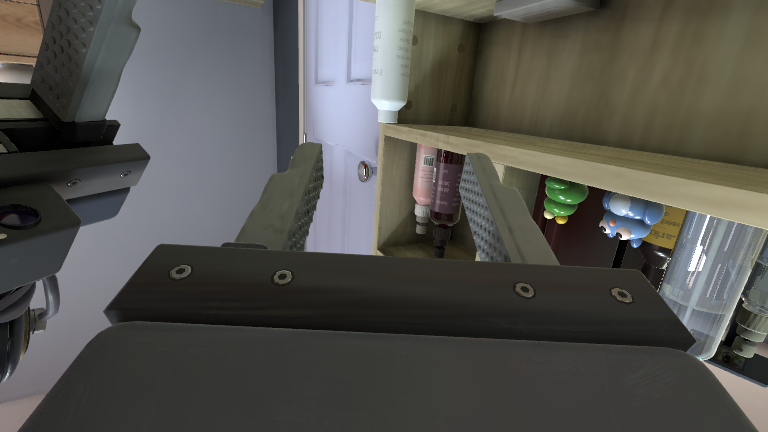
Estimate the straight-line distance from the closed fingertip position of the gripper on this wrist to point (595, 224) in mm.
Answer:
225

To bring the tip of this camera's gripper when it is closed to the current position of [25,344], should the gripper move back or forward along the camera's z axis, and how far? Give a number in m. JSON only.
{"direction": "forward", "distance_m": 0.035}

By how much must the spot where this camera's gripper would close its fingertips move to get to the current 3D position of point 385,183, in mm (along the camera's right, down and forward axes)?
(-2, -22, 320)

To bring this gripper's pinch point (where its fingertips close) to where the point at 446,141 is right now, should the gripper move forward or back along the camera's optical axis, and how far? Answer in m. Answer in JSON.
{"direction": "forward", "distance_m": 0.181}

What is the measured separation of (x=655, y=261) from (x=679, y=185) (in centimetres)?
11.8

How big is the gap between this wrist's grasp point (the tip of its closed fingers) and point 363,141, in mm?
796

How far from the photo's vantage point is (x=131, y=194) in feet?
5.912

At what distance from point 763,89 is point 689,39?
6.6 cm

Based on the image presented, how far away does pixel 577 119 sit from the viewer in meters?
0.363

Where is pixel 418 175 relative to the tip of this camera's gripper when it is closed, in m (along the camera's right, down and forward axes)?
(0.043, -0.032, 0.309)

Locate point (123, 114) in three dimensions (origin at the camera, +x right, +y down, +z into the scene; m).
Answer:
(-1.263, -0.492, 1.687)

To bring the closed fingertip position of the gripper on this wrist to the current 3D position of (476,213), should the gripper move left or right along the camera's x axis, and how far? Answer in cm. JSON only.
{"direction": "right", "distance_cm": 3.2}

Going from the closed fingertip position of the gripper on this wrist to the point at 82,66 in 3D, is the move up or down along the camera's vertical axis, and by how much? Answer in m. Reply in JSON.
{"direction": "up", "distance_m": 0.029}

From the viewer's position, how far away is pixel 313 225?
1.469 meters

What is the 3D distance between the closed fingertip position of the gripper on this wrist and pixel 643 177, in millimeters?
141

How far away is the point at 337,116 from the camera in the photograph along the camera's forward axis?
43.27 inches

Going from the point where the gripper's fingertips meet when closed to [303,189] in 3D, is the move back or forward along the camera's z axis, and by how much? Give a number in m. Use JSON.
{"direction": "back", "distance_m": 0.039}

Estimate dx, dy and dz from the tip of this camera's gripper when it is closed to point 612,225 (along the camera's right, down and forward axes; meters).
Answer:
(0.145, 0.029, 0.065)

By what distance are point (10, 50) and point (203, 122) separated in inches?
29.64

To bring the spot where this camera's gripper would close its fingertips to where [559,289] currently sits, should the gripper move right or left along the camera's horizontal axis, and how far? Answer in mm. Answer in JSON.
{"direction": "right", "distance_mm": 33}
